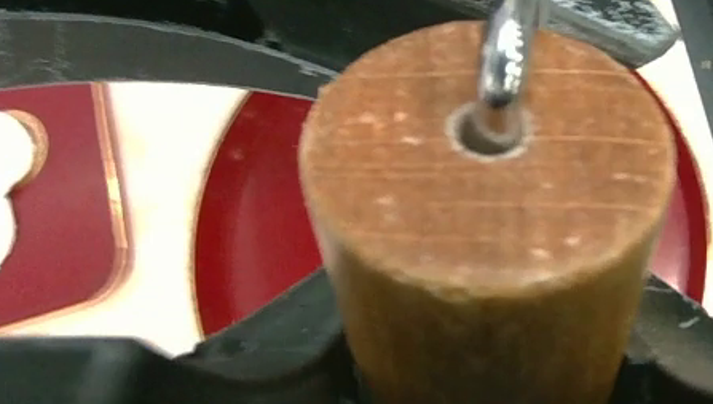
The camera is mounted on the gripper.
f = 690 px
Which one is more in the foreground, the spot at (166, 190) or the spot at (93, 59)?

The spot at (93, 59)

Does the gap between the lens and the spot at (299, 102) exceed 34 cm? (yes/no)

Yes

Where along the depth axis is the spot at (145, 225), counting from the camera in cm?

47.8 cm

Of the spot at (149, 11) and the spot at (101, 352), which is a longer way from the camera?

The spot at (149, 11)

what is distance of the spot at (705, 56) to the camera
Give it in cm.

38.8 cm

